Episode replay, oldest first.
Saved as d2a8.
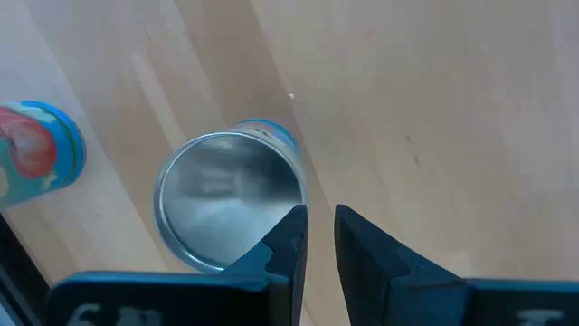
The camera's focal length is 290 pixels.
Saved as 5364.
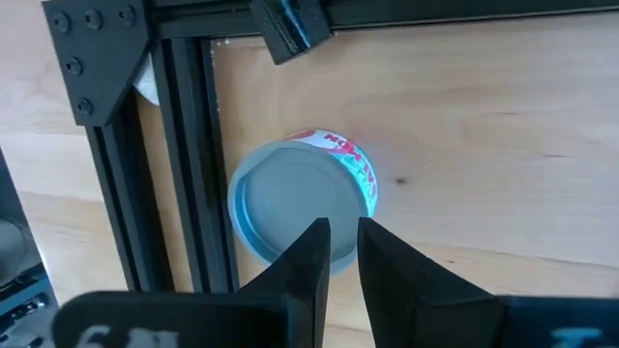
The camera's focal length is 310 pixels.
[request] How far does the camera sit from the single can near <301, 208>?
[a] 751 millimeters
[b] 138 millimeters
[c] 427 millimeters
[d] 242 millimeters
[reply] [b] 138 millimeters
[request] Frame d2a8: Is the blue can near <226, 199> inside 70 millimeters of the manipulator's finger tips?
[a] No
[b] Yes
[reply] [b] Yes
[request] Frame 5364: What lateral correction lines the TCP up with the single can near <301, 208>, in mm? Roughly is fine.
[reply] Left by 15 millimeters.
